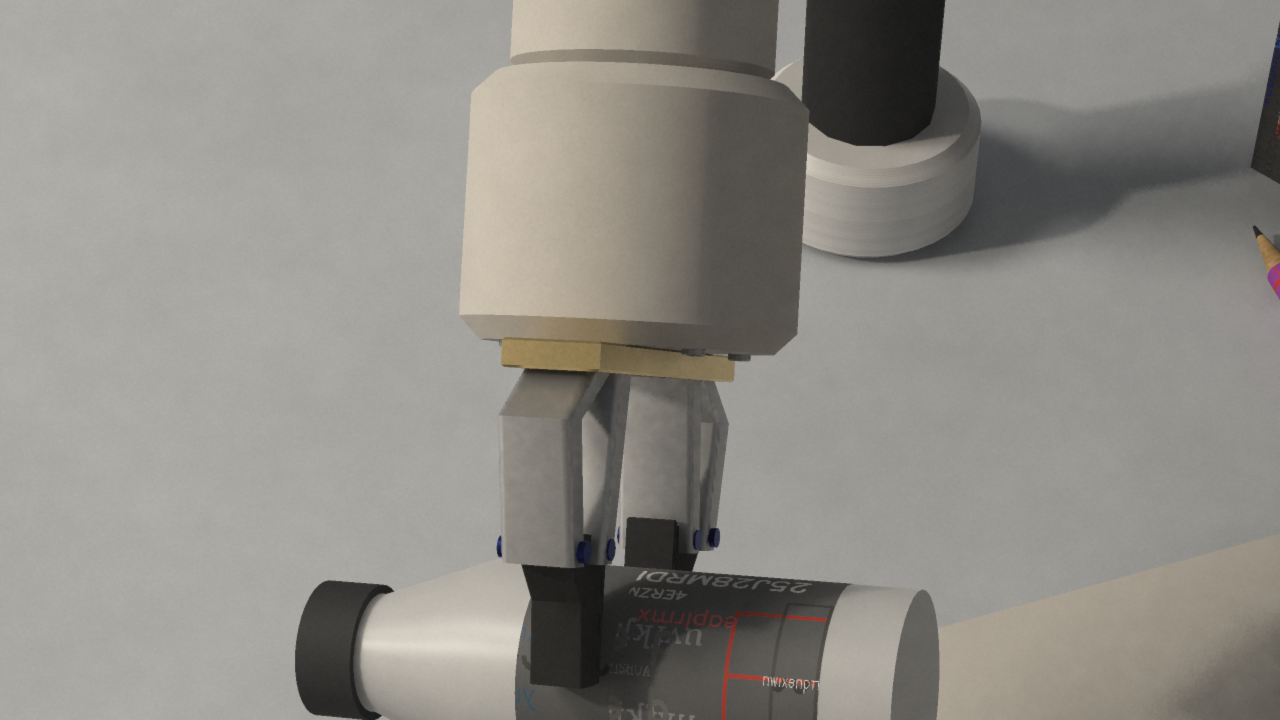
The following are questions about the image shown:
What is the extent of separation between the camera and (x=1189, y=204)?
844 millimetres

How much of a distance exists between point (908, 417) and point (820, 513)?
1.84 inches

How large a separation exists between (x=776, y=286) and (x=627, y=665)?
8.4 cm

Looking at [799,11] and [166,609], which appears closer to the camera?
[166,609]

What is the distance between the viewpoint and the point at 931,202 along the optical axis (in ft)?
2.664

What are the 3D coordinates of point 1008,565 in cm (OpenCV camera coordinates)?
(10.0, 5.6, 73.2)

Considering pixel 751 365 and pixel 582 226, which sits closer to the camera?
pixel 582 226

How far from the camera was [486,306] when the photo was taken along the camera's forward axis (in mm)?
558

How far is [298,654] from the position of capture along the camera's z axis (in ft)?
1.918

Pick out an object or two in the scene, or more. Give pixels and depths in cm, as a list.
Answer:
- bottle [645, 656]: 55.2 cm

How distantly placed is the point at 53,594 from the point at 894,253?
10.67 inches

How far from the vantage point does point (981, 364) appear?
791 mm

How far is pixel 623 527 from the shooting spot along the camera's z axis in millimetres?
605

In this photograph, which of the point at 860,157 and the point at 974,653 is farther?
the point at 860,157

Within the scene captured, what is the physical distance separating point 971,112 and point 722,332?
0.294 meters

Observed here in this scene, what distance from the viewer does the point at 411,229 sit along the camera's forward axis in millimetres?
835

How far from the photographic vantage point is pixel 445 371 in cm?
78.9

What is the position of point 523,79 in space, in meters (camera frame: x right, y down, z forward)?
(-0.024, -0.058, 0.554)
